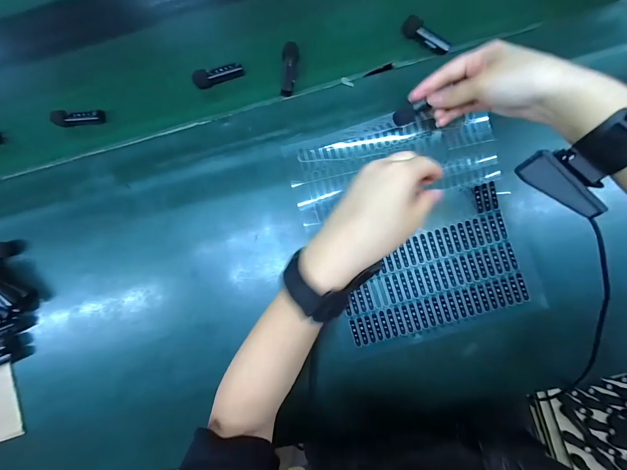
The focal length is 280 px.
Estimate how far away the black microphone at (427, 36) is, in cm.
34.8
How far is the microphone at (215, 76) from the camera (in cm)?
36.3
